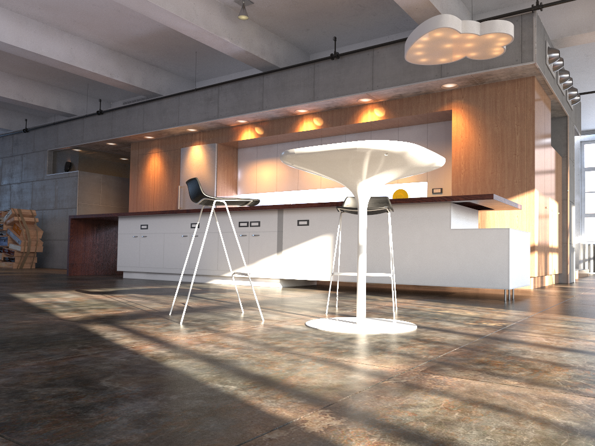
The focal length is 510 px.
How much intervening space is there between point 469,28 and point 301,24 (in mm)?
3527

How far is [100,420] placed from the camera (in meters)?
1.19

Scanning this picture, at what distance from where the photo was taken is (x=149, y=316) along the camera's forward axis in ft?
10.2

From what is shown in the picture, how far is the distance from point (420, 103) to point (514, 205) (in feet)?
8.96

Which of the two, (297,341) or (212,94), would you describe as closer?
(297,341)

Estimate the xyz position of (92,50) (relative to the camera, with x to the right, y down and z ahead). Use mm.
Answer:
(-3894, -3152, 8808)

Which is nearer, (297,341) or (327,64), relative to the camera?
(297,341)

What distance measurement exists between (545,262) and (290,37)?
17.4 ft

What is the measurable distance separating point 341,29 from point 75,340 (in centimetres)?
711

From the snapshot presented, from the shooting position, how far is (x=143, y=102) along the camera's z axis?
9.89 meters

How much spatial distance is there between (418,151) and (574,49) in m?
7.81

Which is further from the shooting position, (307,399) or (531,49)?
(531,49)

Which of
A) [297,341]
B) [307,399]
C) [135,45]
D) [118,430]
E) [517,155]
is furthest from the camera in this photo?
[135,45]

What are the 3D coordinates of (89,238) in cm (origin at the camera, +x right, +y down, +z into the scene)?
(-378, 8, 847)

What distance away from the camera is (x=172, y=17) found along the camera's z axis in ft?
22.1

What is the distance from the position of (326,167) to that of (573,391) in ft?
5.40

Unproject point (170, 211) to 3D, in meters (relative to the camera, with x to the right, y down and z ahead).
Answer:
(-2.00, -0.30, 6.91)

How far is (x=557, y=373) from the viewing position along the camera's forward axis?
5.73ft

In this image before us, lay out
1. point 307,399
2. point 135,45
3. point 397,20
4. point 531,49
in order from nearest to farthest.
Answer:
point 307,399
point 531,49
point 397,20
point 135,45

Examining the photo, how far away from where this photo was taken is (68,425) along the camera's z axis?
1.15 metres

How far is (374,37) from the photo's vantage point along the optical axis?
843 centimetres

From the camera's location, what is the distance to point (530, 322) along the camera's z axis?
3.12 metres

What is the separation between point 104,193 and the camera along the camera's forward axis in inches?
461
